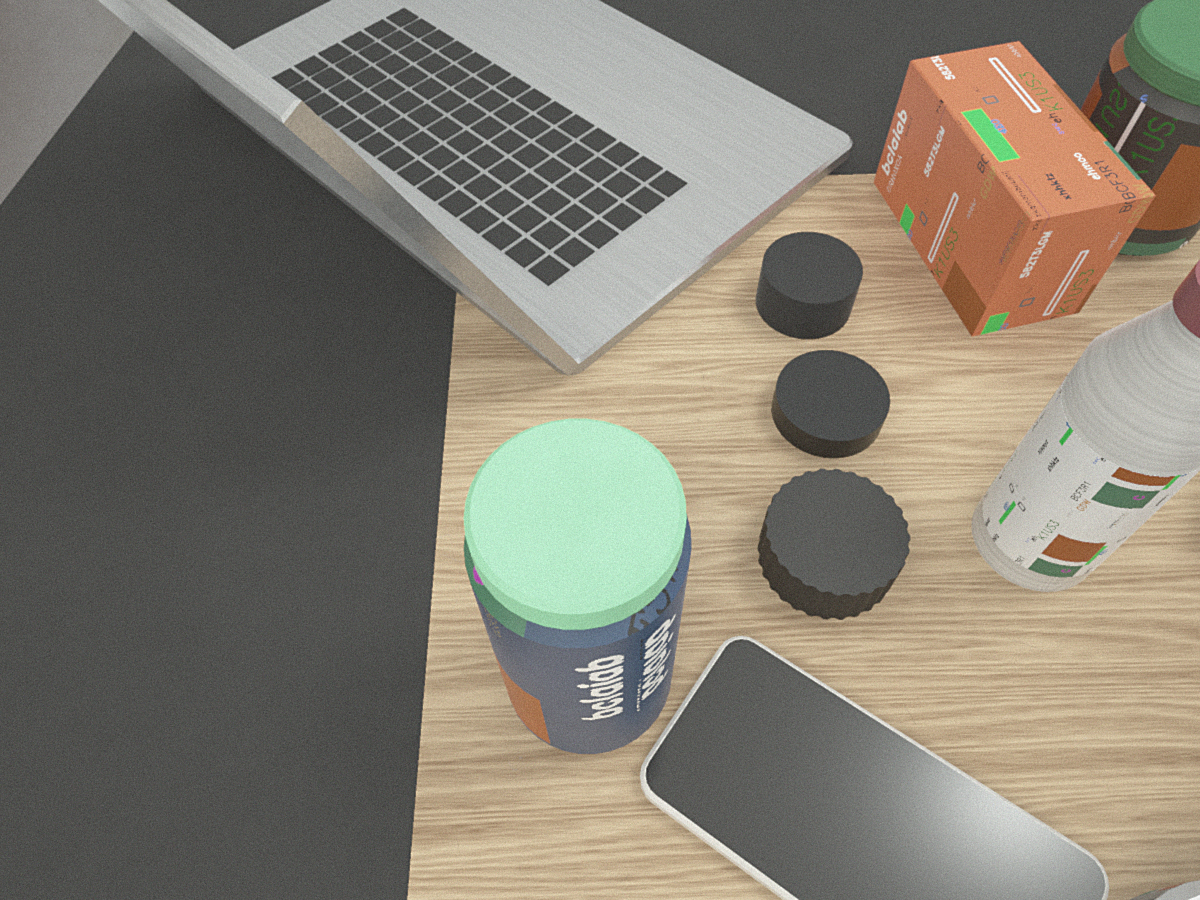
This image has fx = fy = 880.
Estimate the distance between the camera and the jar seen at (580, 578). Around 23.4 cm.
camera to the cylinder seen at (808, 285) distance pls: Around 44.4 cm.
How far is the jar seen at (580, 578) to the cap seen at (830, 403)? Around 22.5 cm.
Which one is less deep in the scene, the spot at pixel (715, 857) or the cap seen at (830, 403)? The spot at pixel (715, 857).
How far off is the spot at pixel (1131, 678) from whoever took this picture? Around 36.0 cm.
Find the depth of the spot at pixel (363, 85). Around 56.6 cm.
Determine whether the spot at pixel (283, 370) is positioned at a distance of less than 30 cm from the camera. Nope.
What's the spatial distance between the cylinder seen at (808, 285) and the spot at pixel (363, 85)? Around 32.3 cm.
